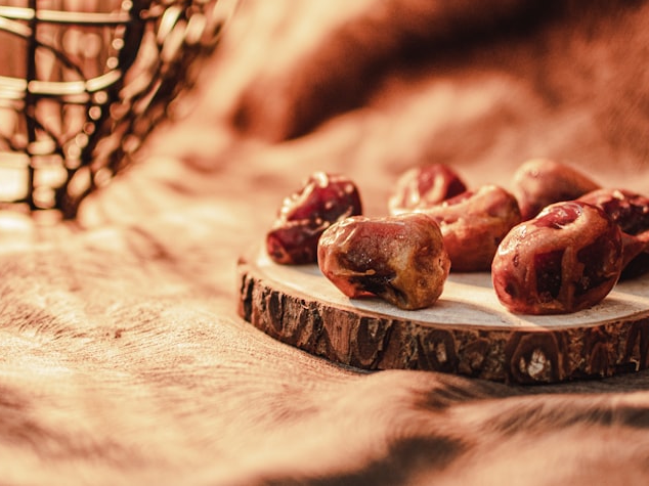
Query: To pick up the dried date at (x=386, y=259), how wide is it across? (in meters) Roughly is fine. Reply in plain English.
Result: The physical width of the dried date at (x=386, y=259) comes out to 0.02 m.
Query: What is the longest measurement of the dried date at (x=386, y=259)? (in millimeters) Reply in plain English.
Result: Judging from the image, the dried date at (x=386, y=259) is about 35 mm long.
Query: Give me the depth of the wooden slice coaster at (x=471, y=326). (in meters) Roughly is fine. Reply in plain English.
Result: Looking through the camera, the wooden slice coaster at (x=471, y=326) is about 0.38 m away.
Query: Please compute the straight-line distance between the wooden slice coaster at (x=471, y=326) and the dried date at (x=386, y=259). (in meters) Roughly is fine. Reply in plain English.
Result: The dried date at (x=386, y=259) lies at a distance from the wooden slice coaster at (x=471, y=326) of about 0.03 m.
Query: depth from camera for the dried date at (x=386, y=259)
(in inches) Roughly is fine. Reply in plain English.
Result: The distance from the camera to the dried date at (x=386, y=259) is 15 in.
